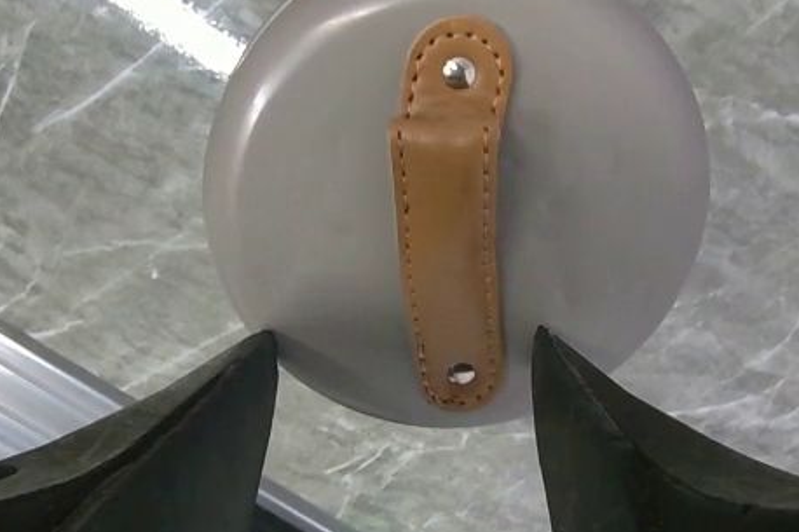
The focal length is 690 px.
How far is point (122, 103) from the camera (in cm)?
30.5
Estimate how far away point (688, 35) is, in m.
0.28
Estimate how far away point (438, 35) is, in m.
0.12
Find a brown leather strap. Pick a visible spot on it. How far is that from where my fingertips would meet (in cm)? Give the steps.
Where the fingertips would meet: at (400, 346), depth ≈ 14.9 cm
Brown leather strap: at (443, 135), depth ≈ 12.2 cm
Forward = object depth - fingertip depth = 12.2 - 14.9 = -2.7 cm
Right of the fingertips ≈ 0.9 cm
Down from the fingertips ≈ -4.1 cm
Total distance = √(forward² + right² + down²) = √((-2.7)² + 0.9² + (-4.1)²) = 5.0 cm
